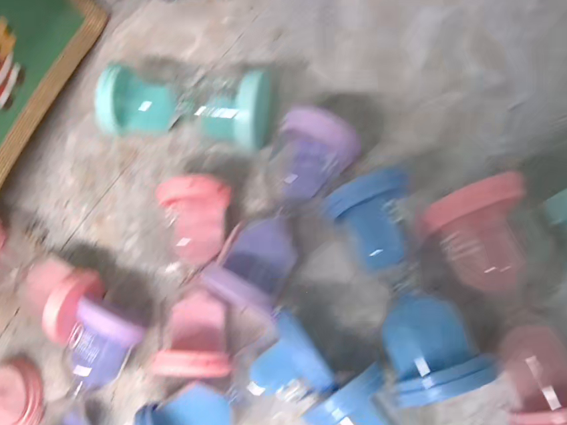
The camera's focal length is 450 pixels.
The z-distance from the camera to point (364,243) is twenty-five centimetres.
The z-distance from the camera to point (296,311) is twenty-seven centimetres.
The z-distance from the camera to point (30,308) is twenty-eight centimetres.
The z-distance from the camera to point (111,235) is twenty-nine centimetres.
